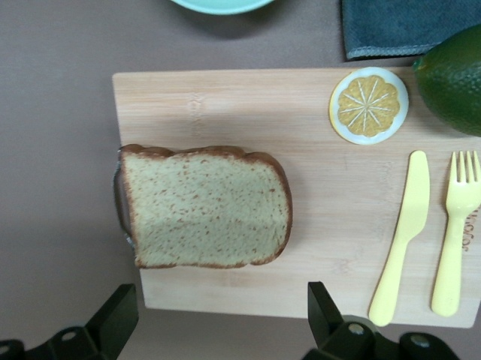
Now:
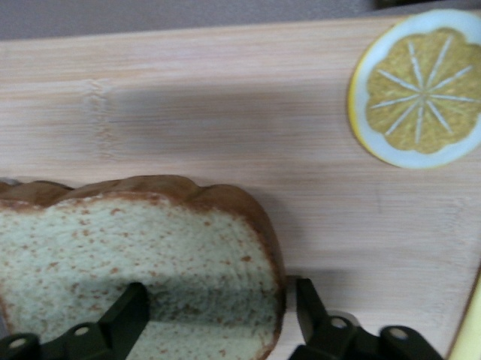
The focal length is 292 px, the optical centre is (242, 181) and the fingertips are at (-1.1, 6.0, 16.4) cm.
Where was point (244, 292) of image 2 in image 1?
[270, 211]
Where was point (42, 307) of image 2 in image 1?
[153, 217]
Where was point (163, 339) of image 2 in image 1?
[220, 242]
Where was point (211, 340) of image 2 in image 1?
[249, 242]
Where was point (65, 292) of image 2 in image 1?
[166, 209]
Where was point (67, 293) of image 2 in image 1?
[167, 209]
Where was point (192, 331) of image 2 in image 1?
[238, 236]
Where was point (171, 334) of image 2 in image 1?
[225, 238]
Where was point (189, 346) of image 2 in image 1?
[235, 246]
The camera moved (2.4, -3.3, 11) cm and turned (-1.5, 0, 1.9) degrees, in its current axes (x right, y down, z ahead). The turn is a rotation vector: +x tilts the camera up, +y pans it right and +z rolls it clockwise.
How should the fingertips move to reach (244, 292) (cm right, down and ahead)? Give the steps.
Same point in image 1: (270, 211)
Lens distortion: small
Corrected for the turn = (270, 211) rotated by (1.5, 0, -1.9) degrees = (271, 202)
Parallax in y = 202 - 292 = -90 px
Pixels from centre = 202 - 181 = 21 px
Depth = (focal length · move down - pixels from centre · move ahead) / parallax = (292 · (-3.3) - 21 · 11) / (-90) = (-963.6 - 231) / (-90) = -1194.6 / (-90) = 13.3 cm
Right of the camera = (x - centre x) · depth / focal length = (244 - 242) · 13.3 / 292 = 0.1 cm
Down from the camera = (y - centre y) · depth / focal length = (292 - 181) · 13.3 / 292 = 5.1 cm
Offset = (right, down, depth) - fingertips = (0.1, 5.1, 13.3) - (-1.1, 6.0, 16.4) = (1.2, -0.9, -3.1) cm
Between the fingers? maybe
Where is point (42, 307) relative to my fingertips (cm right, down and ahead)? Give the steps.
Same point in image 1: (153, 217)
Lens distortion: small
Corrected for the turn = (153, 217) rotated by (1.5, 0, -1.9) degrees = (154, 212)
Parallax in x = 154 - 42 = 112 px
Pixels from centre = 154 - 242 = -88 px
Depth = (focal length · move right - pixels from centre · move ahead) / parallax = (292 · 2.4 - (-88) · 11) / 112 = (700.8 - (-968)) / 112 = 1668.8 / 112 = 14.9 cm
Right of the camera = (x - centre x) · depth / focal length = (42 - 242) · 14.9 / 292 = -10.2 cm
Down from the camera = (y - centre y) · depth / focal length = (307 - 181) · 14.9 / 292 = 6.4 cm
Offset = (right, down, depth) - fingertips = (-10.2, 6.4, 14.9) - (-1.1, 6.0, 16.4) = (-9.1, 0.4, -1.5) cm
Between the fingers? no
